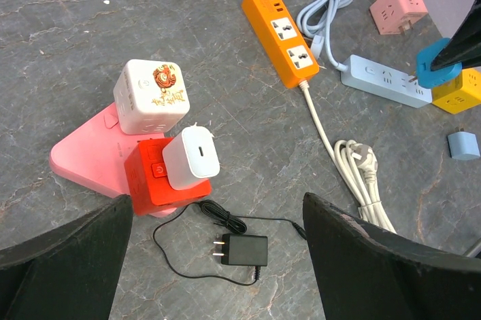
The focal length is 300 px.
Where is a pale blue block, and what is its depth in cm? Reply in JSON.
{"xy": [465, 151], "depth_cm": 50.0}
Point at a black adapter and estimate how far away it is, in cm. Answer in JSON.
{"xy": [244, 248], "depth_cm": 33.1}
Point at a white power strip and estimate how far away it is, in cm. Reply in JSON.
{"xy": [367, 76], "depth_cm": 46.8}
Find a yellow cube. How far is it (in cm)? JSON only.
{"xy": [460, 93], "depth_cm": 50.2}
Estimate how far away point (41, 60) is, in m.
0.340
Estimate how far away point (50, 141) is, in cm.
32.0
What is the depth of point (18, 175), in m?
0.302
